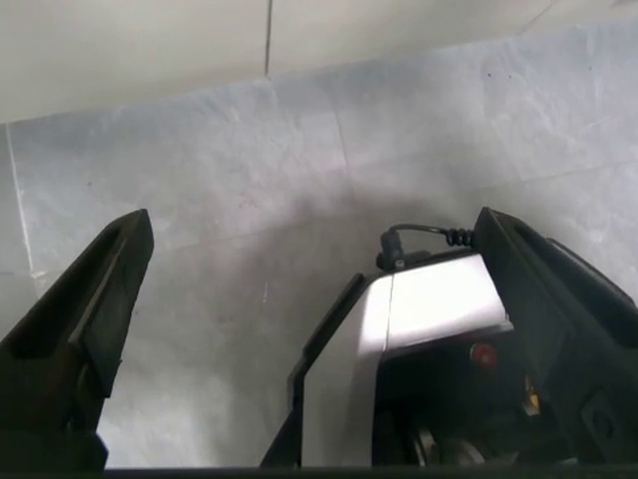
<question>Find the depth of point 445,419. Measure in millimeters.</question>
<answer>Estimated at 543 millimeters.</answer>
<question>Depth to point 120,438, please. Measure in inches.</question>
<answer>It's roughly 27.9 inches from the lens.</answer>
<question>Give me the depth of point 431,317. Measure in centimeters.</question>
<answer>Roughly 53.9 centimeters from the viewpoint.</answer>
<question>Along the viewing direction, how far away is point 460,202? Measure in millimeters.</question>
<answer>810 millimeters, roughly.</answer>
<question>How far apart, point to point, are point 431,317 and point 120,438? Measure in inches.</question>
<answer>My estimate is 21.9 inches.</answer>
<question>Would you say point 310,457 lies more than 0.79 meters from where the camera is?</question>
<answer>No.</answer>
